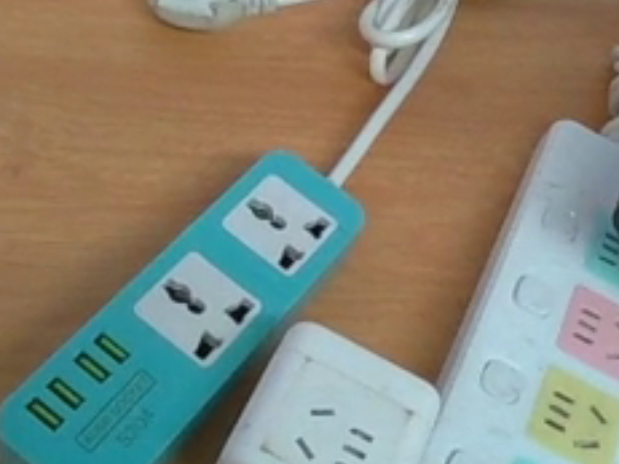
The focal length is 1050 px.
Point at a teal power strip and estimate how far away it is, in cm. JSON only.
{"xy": [92, 425], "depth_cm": 33.3}
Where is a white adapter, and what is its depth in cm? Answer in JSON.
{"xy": [325, 446], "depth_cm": 32.3}
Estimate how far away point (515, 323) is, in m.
0.404
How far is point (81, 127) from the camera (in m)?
0.436
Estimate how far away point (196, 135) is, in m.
0.450
